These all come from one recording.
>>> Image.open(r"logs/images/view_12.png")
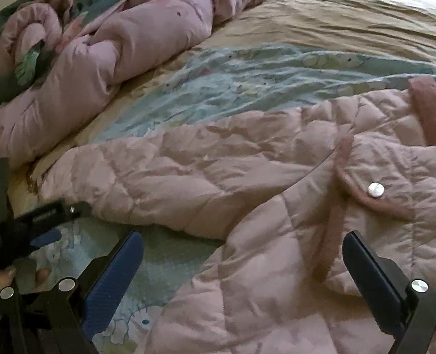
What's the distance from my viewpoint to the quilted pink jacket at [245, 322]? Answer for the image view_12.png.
16.1 cm
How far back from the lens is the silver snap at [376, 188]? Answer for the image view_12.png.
17.4 cm
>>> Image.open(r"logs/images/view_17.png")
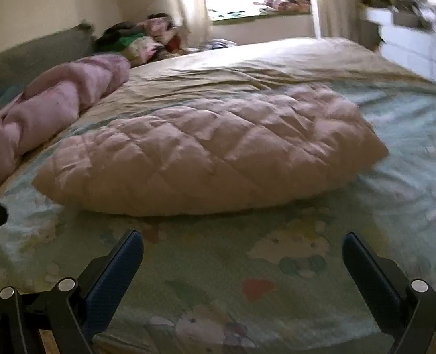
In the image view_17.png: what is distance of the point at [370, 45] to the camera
224.0 cm
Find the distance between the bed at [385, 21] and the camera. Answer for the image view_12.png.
46.2 cm
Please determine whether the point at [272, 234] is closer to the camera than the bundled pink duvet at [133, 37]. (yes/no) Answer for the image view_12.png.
yes
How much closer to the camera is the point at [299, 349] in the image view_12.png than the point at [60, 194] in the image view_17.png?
21.6 cm
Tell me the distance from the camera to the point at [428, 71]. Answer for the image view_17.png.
111.6 cm
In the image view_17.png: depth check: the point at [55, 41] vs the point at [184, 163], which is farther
the point at [55, 41]
